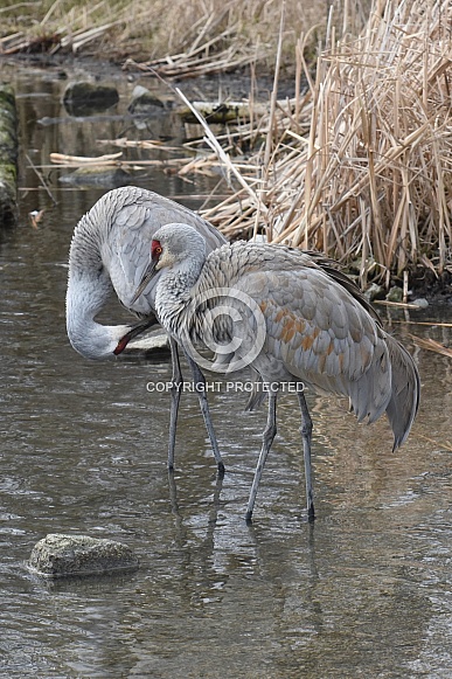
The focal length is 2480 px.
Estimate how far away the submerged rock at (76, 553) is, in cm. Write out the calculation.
Edges: (27, 561), (138, 561)
Real size ≈ 39.0 cm
Size in pixels = 138 − 27 = 111 px
Depth = focal length × real size / size in pixels = 2480 × 39.0 / 111 = 871.4 cm
